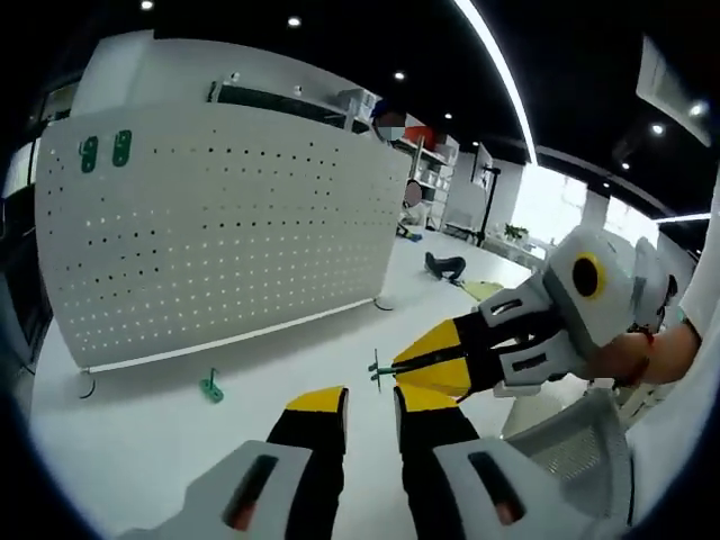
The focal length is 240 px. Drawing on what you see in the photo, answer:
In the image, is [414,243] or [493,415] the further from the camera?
[414,243]

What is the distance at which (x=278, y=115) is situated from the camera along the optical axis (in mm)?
265

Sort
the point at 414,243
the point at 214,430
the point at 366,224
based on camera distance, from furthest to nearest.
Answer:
the point at 414,243 > the point at 366,224 > the point at 214,430

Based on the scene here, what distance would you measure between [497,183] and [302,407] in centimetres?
613.2

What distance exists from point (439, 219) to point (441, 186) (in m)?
0.707

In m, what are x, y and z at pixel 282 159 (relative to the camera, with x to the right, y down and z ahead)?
(-0.122, -0.170, 0.304)

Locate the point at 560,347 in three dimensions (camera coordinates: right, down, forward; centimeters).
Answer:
(12.9, 4.8, 11.3)

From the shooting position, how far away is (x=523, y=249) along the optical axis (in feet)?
9.282

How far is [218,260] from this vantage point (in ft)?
0.978

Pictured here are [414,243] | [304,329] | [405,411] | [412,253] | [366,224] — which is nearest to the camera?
[405,411]

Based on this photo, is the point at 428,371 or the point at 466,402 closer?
the point at 428,371

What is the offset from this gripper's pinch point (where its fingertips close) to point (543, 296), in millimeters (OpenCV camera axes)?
(135, -35, 16)

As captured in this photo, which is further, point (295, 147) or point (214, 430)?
point (295, 147)

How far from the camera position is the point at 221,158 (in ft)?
0.788

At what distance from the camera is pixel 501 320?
143 mm

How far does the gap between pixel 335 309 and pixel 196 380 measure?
13.36 inches

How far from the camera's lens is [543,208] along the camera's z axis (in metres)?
4.147

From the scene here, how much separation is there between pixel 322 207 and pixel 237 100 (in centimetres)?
248.1

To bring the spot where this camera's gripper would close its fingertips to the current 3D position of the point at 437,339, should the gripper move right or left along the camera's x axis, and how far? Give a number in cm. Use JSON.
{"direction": "right", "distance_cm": 4.9}

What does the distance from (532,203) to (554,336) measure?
19.261ft

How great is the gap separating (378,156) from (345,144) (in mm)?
88

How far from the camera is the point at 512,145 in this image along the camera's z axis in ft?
13.097

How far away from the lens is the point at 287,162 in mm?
313

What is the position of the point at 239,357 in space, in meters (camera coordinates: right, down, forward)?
(-0.209, 0.135, 0.335)

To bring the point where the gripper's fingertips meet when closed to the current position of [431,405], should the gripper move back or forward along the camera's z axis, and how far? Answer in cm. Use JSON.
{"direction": "back", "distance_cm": 4.2}

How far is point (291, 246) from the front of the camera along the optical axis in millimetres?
383

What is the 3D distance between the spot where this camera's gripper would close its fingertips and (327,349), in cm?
30.6
